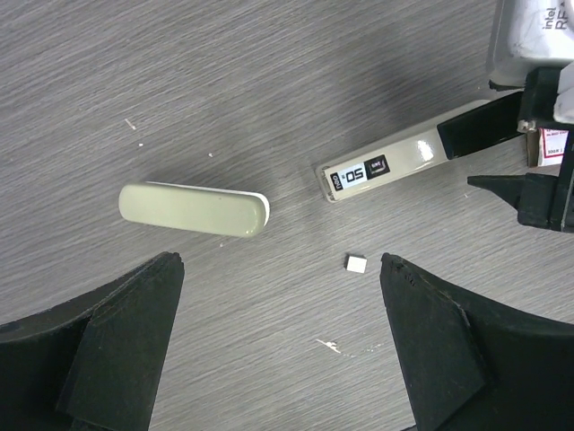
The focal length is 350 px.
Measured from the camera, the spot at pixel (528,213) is 15.3 centimetres away.
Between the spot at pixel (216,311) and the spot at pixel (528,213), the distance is 23.3 centimetres.
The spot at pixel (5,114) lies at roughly 27.4 centimetres from the camera.
